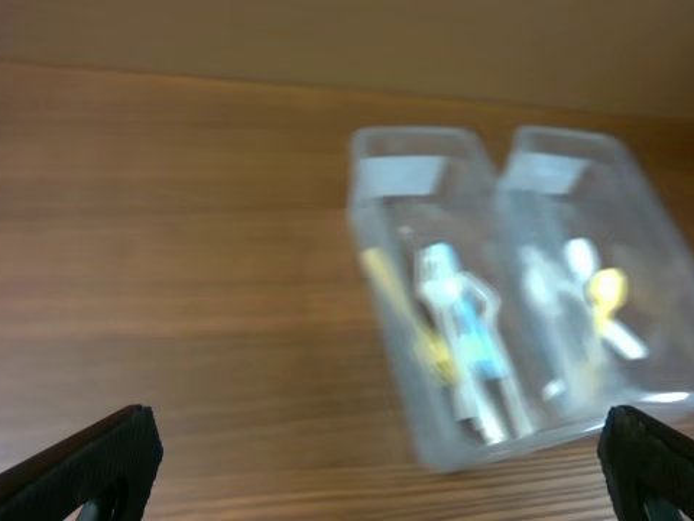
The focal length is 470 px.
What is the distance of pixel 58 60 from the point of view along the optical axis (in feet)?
1.955

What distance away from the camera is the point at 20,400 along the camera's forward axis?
1.190ft

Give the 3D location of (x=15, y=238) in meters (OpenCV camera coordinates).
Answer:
(-0.299, -0.020, 0.446)

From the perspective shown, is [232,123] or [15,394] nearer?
[15,394]

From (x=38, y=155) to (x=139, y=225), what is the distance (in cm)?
14.3

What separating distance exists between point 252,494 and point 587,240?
44.7cm

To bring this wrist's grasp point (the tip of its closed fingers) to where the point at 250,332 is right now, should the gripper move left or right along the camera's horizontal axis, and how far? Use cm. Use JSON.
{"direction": "left", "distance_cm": 9.0}

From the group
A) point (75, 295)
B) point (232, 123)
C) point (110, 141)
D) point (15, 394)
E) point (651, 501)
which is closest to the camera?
point (651, 501)

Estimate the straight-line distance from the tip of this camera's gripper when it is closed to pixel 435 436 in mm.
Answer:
315

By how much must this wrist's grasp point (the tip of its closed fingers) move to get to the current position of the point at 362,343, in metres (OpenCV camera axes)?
(0.008, 0.041, 0.330)

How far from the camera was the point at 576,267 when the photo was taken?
499mm

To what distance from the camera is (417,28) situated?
599mm

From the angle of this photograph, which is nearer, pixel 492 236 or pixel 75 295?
pixel 75 295

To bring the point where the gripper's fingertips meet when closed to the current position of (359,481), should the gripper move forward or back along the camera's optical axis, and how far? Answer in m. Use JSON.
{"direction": "forward", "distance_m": 0.260}

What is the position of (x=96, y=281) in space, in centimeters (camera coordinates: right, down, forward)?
(-22.0, 1.9, 43.0)

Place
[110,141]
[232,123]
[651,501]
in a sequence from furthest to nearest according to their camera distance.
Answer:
[232,123], [110,141], [651,501]

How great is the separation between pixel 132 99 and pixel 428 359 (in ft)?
1.525

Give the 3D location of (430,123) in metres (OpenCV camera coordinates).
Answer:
(0.116, -0.189, 0.641)

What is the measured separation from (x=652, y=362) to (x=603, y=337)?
0.196 ft

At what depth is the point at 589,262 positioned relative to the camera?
50.1 cm

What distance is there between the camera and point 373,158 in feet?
1.575

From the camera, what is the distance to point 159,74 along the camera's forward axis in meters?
0.619

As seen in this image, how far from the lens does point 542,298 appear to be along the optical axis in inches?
18.69

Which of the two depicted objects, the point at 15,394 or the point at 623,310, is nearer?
the point at 15,394

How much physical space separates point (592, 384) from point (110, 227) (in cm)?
47.7

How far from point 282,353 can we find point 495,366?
19.1 cm

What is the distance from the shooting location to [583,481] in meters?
0.372
